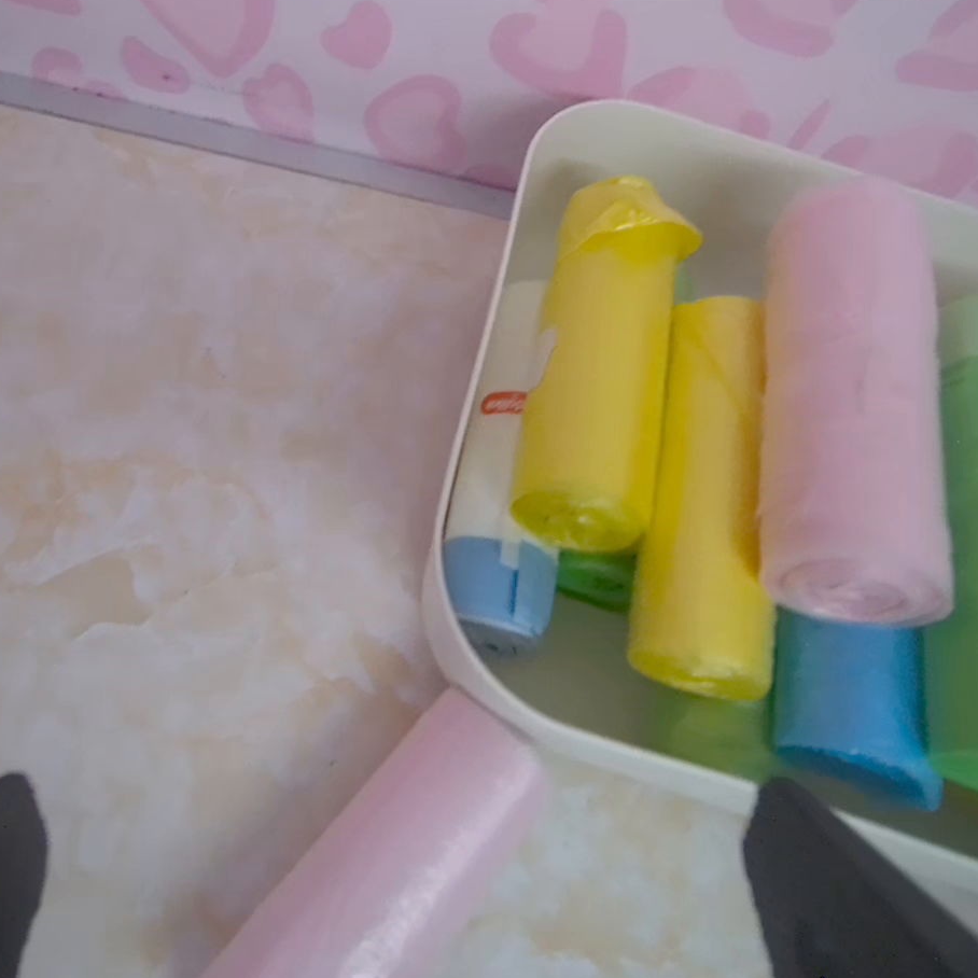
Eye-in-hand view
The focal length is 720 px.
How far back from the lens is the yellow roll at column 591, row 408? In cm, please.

Around 24.2 centimeters.

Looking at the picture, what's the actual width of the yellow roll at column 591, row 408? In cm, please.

About 4.1 centimeters.

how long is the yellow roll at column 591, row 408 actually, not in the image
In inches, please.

Best guess, 5.4 inches.

